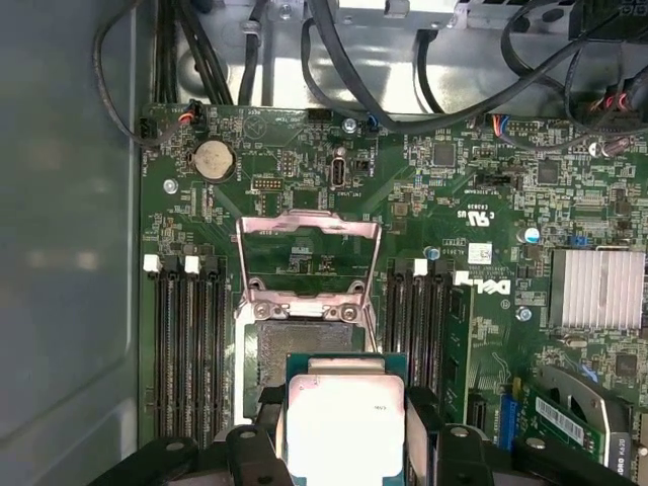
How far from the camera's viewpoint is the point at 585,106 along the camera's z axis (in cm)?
21.8

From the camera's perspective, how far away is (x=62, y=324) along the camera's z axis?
15.7cm

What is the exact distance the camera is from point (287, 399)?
0.14 m

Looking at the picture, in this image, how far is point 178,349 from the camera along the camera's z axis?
219 mm

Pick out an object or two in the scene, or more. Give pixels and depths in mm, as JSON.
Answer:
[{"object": "motherboard", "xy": [455, 181], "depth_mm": 221}]

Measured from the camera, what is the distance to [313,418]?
0.461 feet

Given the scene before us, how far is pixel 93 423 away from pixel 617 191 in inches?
11.62

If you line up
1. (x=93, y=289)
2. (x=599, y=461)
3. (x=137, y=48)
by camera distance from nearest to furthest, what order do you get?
(x=599, y=461) → (x=93, y=289) → (x=137, y=48)

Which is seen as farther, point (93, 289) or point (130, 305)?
point (130, 305)

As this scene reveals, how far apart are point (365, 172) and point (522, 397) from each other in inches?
5.75

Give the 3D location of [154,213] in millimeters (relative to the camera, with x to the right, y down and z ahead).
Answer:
(-92, -19, 217)

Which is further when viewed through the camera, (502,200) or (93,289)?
(502,200)

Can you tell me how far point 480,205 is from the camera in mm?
222

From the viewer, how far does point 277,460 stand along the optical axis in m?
0.09

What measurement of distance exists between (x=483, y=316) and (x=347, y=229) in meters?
0.09

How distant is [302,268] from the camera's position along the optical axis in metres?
0.22

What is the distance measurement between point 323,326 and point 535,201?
0.14m

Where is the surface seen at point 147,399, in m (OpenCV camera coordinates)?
(-0.098, 0.084, 0.221)
